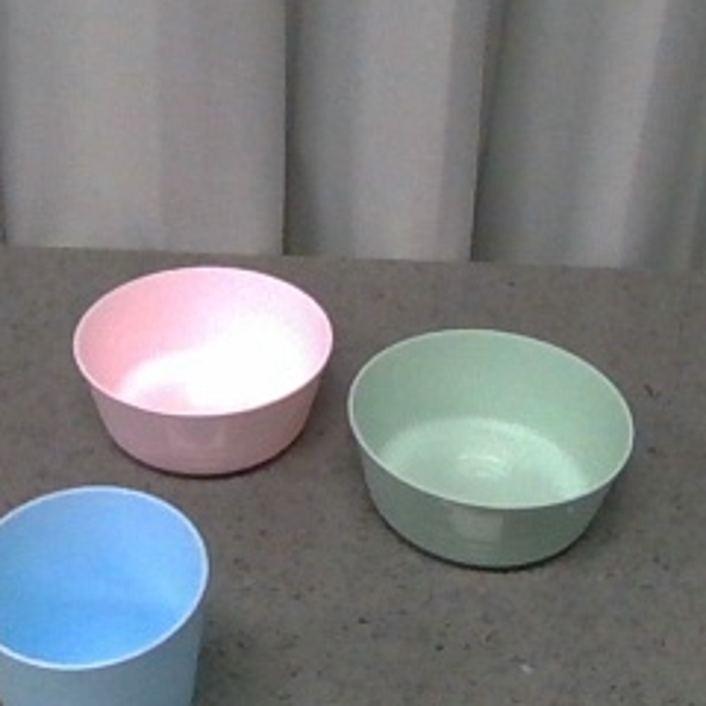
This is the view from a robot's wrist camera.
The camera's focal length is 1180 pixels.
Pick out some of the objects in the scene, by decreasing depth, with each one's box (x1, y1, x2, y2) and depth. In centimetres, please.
1. pink plastic bowl: [74, 268, 332, 477], 59.0 cm
2. green plastic bowl: [350, 329, 632, 568], 53.8 cm

